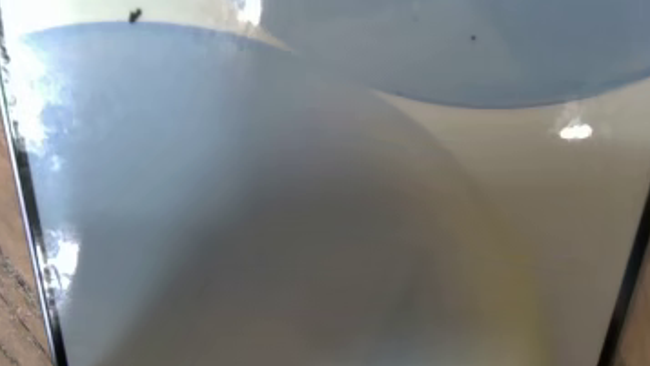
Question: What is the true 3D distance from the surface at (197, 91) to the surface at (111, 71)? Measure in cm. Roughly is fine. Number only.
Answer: 1

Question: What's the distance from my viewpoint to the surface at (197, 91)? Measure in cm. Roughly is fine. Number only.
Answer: 7

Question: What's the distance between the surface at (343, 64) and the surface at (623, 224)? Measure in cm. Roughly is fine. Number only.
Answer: 4

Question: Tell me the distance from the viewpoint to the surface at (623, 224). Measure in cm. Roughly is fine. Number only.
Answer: 7

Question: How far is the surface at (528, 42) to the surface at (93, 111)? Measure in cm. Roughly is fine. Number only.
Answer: 5

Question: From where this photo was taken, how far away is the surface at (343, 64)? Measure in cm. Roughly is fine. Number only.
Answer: 6

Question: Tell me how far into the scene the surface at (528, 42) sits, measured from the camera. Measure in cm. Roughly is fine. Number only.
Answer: 6

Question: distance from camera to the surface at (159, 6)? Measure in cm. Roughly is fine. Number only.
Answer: 6

